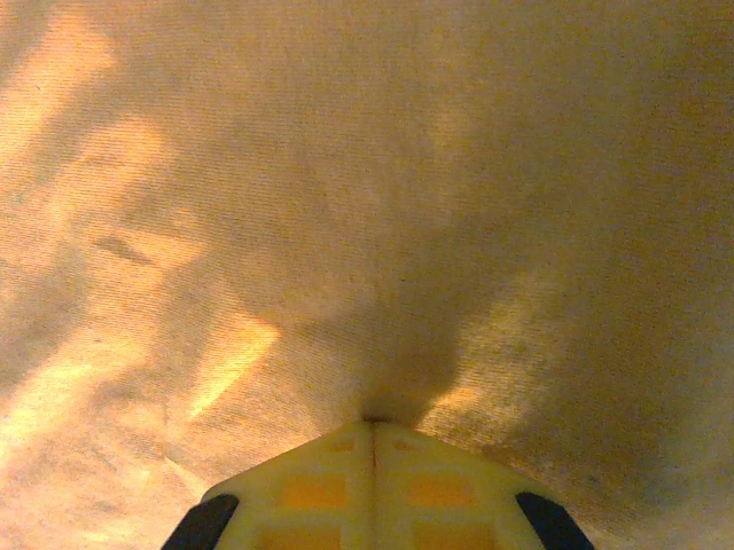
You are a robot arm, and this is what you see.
Prompt: What's the distance to the t-shirt at (x=344, y=206) from the camera position?
Response: approx. 8.0 cm

Prompt: What's the distance to pixel (x=61, y=221) from the camera position?
Response: approx. 10.4 cm

Prompt: What's the distance to pixel (x=112, y=120) from the camera position?
Response: approx. 9.1 cm

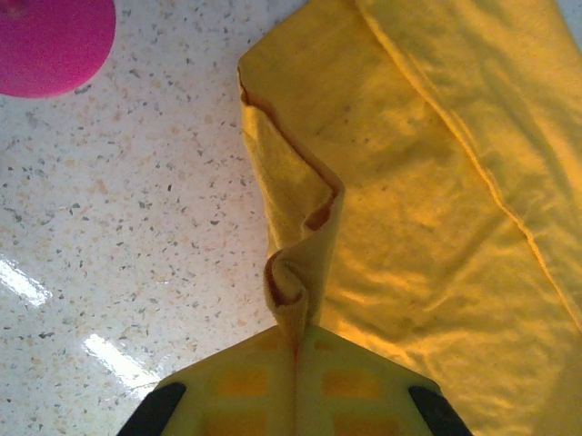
Prompt: What's the distance to the t-shirt at (x=409, y=227) from the camera position?
Response: approx. 21.8 cm

Prompt: What's the distance to pixel (x=23, y=21) from the camera position?
Response: approx. 14.8 cm

Prompt: What's the distance to the speckled table at (x=118, y=227) from the camera position?
Response: approx. 17.4 cm

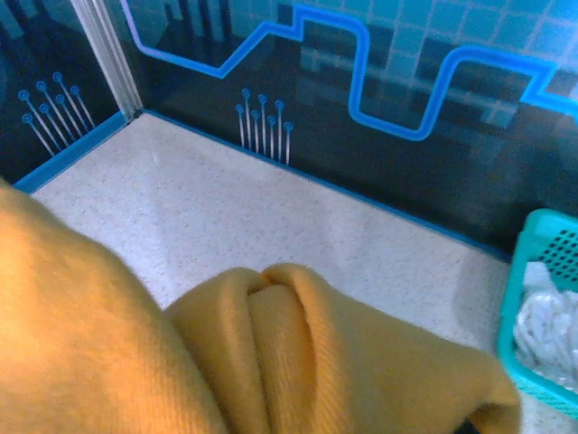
Prompt: What's the distance to the t-shirt at (x=298, y=362) from the camera position?
Response: approx. 7.3 cm

Prompt: What's the distance to pixel (x=204, y=127) from the camera position?
Response: approx. 78.9 cm

Prompt: What's the distance to pixel (x=205, y=135) from the camera position?
Response: approx. 78.0 cm

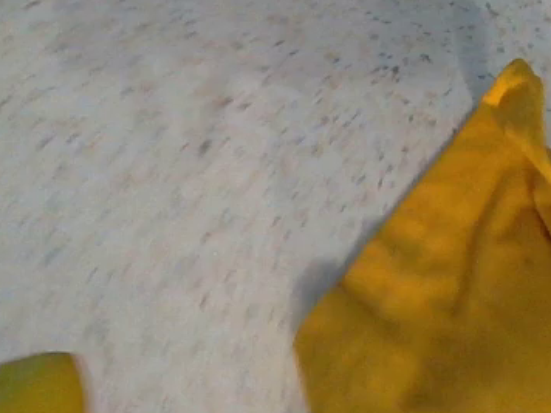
Prompt: What's the distance to the cloth point at (x=482, y=311) from the camera position?
Response: approx. 19.7 cm

Prompt: What's the distance to pixel (x=276, y=336) from the camera position?
Response: approx. 22.0 cm

Prompt: What's the distance to pixel (x=350, y=402) from the camera position?
Response: approx. 20.2 cm

